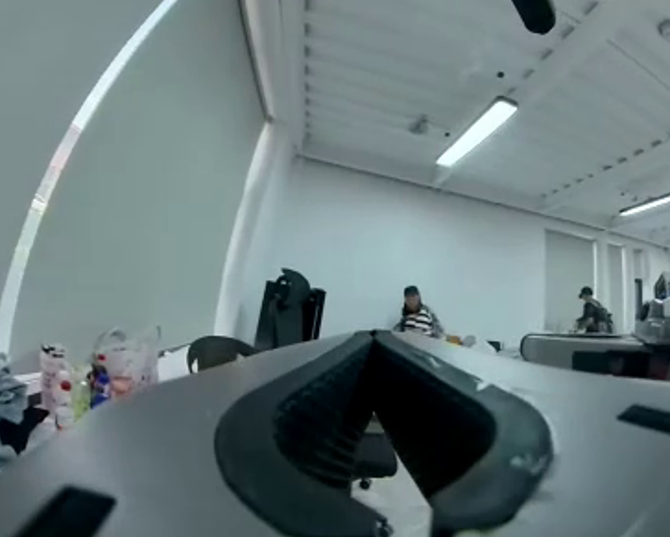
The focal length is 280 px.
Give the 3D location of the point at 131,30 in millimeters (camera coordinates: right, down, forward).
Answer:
(-761, -776, 649)

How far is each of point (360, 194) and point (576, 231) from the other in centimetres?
368.0

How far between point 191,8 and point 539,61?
88.49 inches

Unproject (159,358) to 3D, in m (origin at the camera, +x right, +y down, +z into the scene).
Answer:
(-1.095, 0.607, 1.671)

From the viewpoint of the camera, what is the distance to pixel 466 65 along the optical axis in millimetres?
1581

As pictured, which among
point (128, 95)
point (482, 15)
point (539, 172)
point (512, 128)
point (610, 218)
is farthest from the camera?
point (610, 218)

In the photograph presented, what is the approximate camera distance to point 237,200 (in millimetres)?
2289

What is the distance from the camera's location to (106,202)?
91.8 centimetres

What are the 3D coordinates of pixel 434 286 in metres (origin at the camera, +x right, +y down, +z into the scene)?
(1.225, 0.261, 3.386)

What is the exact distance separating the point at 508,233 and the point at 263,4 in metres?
3.938

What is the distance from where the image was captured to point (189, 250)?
1706 millimetres

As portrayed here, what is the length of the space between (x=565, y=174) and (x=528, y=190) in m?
0.715

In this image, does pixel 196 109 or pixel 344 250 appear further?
pixel 344 250

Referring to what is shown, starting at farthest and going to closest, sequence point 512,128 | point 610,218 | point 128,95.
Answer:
1. point 610,218
2. point 512,128
3. point 128,95

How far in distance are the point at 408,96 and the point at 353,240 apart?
1768 mm

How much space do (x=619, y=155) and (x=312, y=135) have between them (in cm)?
367.7

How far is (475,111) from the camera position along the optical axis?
81.94 inches

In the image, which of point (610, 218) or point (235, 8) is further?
point (610, 218)

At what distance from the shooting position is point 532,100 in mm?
1569

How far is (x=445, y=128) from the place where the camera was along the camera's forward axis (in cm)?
245.0

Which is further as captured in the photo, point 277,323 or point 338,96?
point 338,96

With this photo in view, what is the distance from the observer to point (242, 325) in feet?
8.575

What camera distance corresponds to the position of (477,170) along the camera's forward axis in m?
3.156
